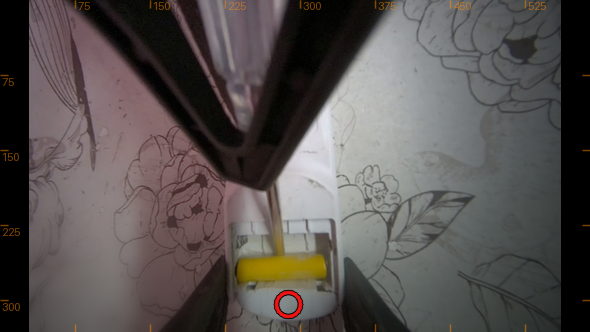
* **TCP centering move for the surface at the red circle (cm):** right 0.3, down 0.4
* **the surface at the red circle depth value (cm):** 8.5
